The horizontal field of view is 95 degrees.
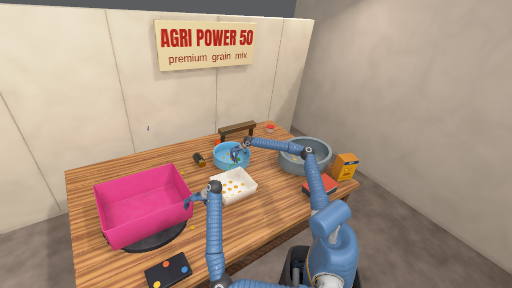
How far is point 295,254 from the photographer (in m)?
1.597

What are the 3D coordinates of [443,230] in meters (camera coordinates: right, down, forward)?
(2.332, 1.076, 2.933)

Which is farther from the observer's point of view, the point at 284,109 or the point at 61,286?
the point at 284,109

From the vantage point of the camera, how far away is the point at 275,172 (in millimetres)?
2318

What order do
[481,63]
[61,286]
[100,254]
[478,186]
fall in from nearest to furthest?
[100,254] < [61,286] < [481,63] < [478,186]

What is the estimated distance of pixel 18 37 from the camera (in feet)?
5.461

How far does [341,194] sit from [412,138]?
153.9 cm

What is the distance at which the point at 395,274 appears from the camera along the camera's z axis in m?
2.382

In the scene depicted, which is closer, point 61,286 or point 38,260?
point 61,286

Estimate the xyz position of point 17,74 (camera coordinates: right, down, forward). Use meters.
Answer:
(-1.779, -0.518, 1.759)

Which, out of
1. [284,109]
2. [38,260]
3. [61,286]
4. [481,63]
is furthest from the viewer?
[284,109]

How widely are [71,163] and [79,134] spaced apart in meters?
0.328

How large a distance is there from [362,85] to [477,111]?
4.268ft

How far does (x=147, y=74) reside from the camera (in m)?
2.290

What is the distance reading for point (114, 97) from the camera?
2224 millimetres

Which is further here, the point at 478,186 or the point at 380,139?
the point at 380,139

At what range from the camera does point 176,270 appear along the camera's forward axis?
141.7 cm

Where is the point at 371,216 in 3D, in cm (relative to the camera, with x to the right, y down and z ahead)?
(146.3, 91.9, 298.7)

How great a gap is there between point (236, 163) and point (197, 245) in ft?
2.672

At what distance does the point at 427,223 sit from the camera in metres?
2.998

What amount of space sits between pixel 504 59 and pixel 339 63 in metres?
1.779

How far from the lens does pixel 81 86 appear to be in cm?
202.9

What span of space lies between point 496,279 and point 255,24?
12.235ft
